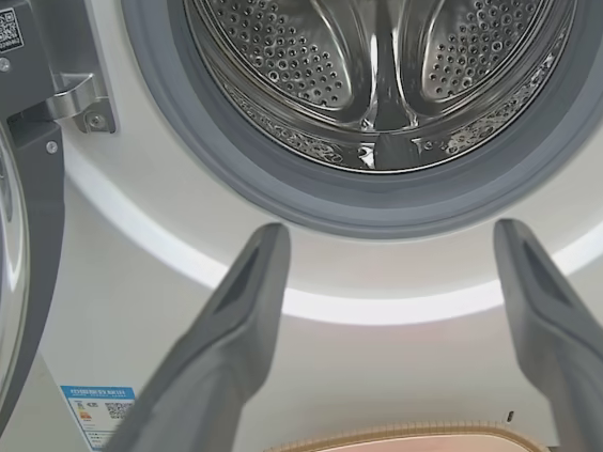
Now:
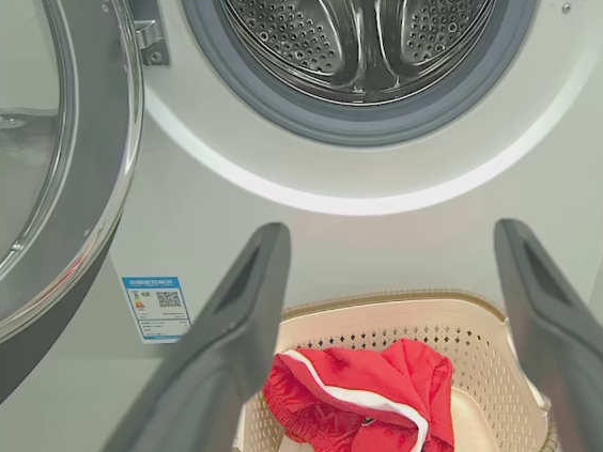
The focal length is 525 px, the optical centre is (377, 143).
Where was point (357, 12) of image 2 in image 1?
[371, 38]
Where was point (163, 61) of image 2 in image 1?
[106, 127]
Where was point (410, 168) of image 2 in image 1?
[438, 266]
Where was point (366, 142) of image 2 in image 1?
[382, 234]
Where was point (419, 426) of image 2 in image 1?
out of view
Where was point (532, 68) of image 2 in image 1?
out of view
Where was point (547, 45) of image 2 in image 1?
out of view
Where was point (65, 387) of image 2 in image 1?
out of view
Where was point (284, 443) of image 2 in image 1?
out of view
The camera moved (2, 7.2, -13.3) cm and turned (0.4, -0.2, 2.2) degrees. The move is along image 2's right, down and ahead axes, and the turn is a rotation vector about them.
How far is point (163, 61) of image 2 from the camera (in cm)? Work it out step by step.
In image 1: (106, 127)
Lens distortion: small
Corrected for the turn = (106, 127) rotated by (-0.4, 0.2, -2.2) degrees = (108, 141)
Disparity in y = 141 - 61 = 80 px
Pixels from centre = 141 - 143 = -2 px
Depth = (focal length * move down - pixels from centre * move ahead) / disparity = (525 * 7.2 - (-2) * (-13.3)) / 80 = (3780 - 26.6) / 80 = 3753.4 / 80 = 46.9 cm
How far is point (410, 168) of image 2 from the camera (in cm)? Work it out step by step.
In image 1: (438, 266)
Lens distortion: small
Corrected for the turn = (438, 266) rotated by (-0.4, 0.2, -2.2) degrees = (445, 267)
Disparity in y = 267 - 168 = 99 px
Pixels from centre = 267 - 143 = 124 px
Depth = (focal length * move down - pixels from centre * move ahead) / disparity = (525 * 7.2 - 124 * (-13.3)) / 99 = (3780 - (-1649.2)) / 99 = 5429.2 / 99 = 54.8 cm
